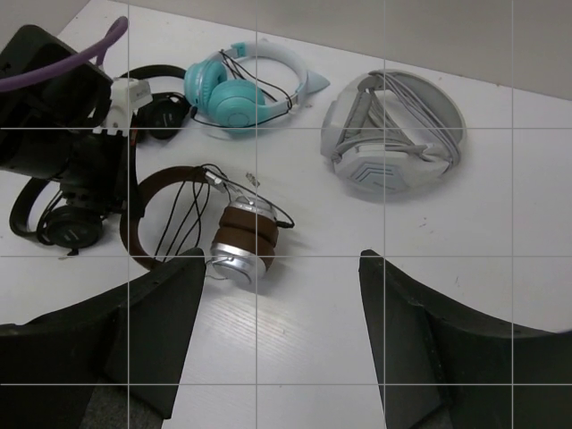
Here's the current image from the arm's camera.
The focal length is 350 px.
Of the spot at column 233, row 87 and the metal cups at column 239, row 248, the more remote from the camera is the spot at column 233, row 87.
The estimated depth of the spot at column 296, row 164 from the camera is 22 inches.
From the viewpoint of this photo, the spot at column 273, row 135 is 23 inches away.
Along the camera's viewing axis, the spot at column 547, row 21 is 19 inches out.
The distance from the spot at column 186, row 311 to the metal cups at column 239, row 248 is 11 inches.
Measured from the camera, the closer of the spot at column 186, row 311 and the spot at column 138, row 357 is the spot at column 138, row 357.
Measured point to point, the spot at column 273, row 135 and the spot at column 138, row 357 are 20 inches apart.
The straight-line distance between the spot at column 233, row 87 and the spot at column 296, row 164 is 6 inches.
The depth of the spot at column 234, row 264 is 16 inches.
